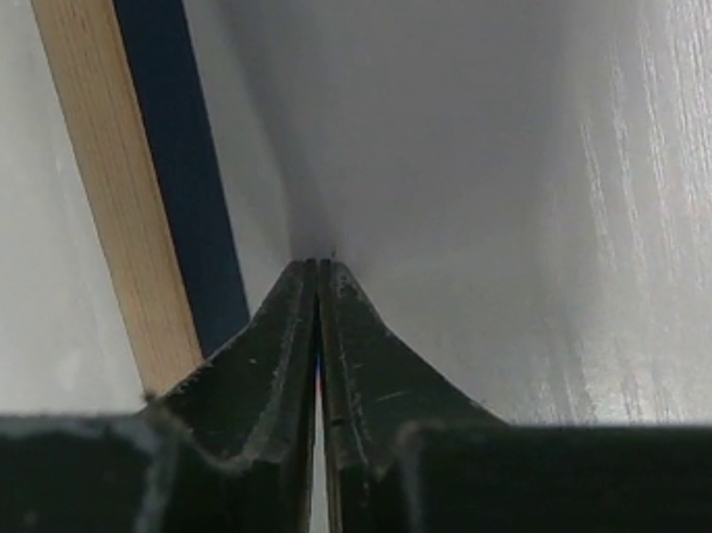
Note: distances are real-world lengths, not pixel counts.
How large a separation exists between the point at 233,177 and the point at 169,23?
1.22 inches

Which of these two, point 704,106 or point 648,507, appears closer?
point 648,507

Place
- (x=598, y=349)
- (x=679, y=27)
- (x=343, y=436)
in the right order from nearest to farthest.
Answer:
1. (x=343, y=436)
2. (x=679, y=27)
3. (x=598, y=349)

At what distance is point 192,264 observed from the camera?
0.143 metres

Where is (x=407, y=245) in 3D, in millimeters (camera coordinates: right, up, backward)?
(9, 4, -145)

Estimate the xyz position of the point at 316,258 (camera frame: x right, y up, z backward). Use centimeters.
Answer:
(-0.7, 0.2, -14.8)

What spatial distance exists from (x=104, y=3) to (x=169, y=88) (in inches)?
0.73

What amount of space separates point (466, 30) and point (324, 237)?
0.047 m

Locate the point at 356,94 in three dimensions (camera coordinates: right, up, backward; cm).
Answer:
(0.0, 2.9, -13.3)

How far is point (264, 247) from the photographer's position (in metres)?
0.153

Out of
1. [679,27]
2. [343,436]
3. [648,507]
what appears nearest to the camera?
[648,507]

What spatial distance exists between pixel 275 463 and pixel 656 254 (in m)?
0.086

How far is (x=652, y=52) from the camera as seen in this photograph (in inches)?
4.55

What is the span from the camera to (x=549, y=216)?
0.134 metres

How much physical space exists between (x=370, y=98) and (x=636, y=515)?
0.107 meters

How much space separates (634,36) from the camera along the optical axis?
0.115m

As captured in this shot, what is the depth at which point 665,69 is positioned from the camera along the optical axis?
4.58 inches

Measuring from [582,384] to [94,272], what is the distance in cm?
10.3

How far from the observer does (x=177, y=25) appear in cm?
13.1

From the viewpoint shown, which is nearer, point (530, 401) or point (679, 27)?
point (679, 27)

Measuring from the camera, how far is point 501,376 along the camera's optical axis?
5.98 inches

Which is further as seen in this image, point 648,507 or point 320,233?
point 320,233

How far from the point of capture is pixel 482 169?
133mm
